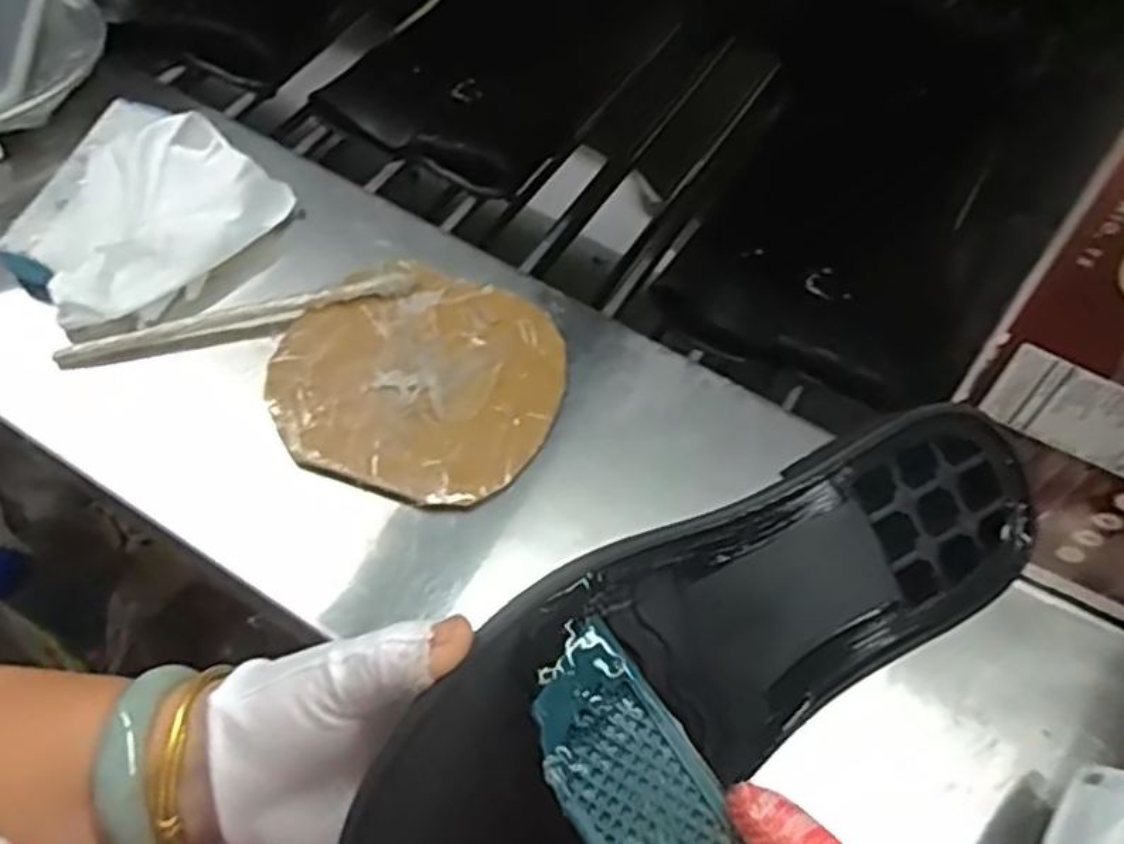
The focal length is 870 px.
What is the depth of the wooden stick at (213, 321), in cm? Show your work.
Endpoints: (56, 363), (416, 280)
True size ≈ 20.7 cm
Apparent size = √((416 - 56)² + (363 - 280)²) = 369 px
Distance from the camera = focal length · true size / apparent size = 870 · 20.7 / 369 = 48.8 cm
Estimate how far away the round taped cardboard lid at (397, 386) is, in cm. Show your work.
Endpoints: (263, 386), (566, 386)
True size ≈ 16.7 cm
Apparent size = 566 - 263 = 303 px
Distance from the camera = focal length · true size / apparent size = 870 · 16.7 / 303 = 48.0 cm
